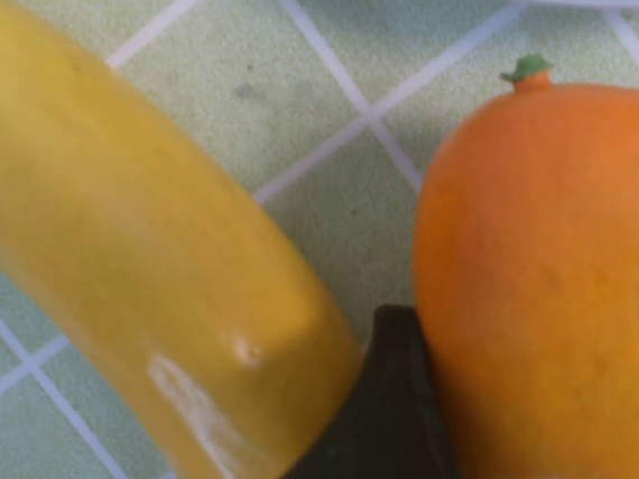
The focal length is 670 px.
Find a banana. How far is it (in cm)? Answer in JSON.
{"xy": [147, 289], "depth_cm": 10.2}
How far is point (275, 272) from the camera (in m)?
0.108
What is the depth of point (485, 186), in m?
0.091
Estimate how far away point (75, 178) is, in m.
0.104
